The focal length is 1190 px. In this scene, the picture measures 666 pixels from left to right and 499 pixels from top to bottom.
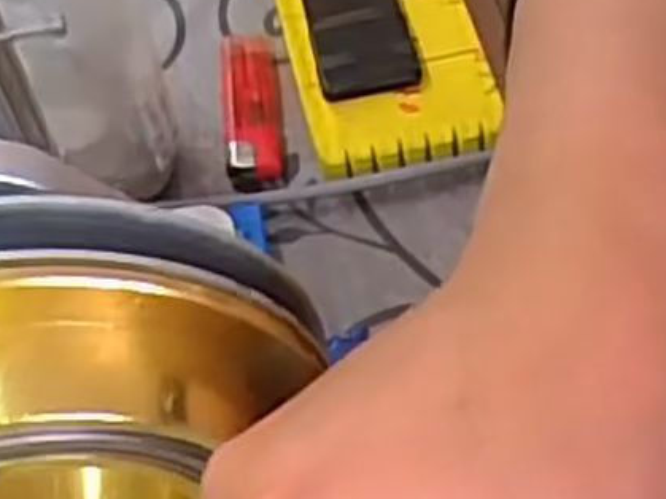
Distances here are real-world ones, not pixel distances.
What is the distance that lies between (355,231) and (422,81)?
0.071 meters

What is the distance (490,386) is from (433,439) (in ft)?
0.044

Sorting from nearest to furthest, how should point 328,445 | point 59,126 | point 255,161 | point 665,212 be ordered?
point 328,445 → point 665,212 → point 59,126 → point 255,161

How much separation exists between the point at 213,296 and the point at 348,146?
0.847 feet

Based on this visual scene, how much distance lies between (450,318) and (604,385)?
1.15 inches

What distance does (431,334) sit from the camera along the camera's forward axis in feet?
0.657

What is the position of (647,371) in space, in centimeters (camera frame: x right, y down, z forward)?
(5.3, 2.0, 19.7)

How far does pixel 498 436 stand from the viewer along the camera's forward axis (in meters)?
0.182

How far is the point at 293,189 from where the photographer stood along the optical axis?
1.554 feet

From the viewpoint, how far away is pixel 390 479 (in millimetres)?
179

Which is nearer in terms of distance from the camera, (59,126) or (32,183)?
(32,183)

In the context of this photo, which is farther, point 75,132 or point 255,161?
point 255,161

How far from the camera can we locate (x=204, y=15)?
1.806 ft

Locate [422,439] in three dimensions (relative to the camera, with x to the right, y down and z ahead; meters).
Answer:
(0.014, 0.030, 0.183)

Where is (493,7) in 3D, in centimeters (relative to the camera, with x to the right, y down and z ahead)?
(19.2, -28.8, 142.4)

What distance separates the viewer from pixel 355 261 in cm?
45.4

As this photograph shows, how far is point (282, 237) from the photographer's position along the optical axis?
46.6 centimetres

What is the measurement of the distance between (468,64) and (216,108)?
4.30 inches

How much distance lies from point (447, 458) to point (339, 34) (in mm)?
341

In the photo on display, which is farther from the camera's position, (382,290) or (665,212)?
(382,290)

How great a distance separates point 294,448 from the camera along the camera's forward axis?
187 mm

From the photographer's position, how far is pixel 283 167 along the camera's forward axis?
48.4 cm

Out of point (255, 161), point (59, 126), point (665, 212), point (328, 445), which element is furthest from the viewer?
point (255, 161)
